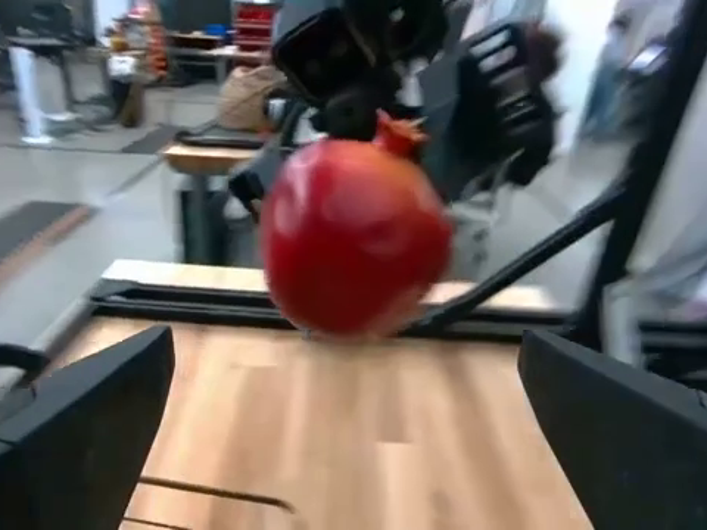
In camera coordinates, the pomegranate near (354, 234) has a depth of 17cm.
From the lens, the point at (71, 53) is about 485cm away.
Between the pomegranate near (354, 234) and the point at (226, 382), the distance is 46cm.
